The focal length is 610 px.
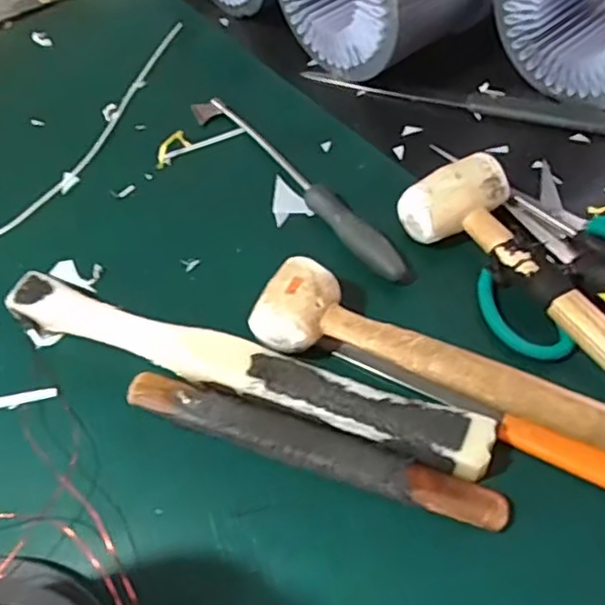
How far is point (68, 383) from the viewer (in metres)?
0.412

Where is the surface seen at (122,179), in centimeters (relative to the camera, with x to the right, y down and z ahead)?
(-15.1, -10.4, 51.7)

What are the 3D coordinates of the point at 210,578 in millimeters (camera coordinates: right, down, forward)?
(-50, 148, 331)

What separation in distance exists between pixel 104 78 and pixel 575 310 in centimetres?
47.3

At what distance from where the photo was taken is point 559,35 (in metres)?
0.503

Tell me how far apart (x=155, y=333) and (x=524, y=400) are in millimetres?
231

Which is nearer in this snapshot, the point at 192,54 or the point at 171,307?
the point at 171,307

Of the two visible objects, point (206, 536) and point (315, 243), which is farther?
point (315, 243)

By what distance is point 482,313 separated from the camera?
406 mm

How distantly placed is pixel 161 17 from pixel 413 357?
18.51 inches

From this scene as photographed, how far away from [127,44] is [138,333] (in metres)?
0.353

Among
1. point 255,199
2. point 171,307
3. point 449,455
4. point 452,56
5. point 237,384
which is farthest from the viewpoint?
point 452,56

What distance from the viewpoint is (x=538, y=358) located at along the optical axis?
0.384 meters

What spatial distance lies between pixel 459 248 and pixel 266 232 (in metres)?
0.144

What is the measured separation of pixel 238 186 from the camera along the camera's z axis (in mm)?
500

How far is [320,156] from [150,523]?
316 millimetres

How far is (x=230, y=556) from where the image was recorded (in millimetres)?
337

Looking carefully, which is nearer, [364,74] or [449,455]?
[449,455]

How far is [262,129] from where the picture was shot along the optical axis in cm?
53.6

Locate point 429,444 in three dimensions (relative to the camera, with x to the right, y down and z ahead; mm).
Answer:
(68, 76, 331)

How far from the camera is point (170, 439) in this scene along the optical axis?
38.5 centimetres

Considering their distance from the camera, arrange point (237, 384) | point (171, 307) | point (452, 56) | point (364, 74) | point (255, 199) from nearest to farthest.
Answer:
point (237, 384), point (171, 307), point (255, 199), point (364, 74), point (452, 56)

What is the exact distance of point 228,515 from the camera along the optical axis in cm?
35.2
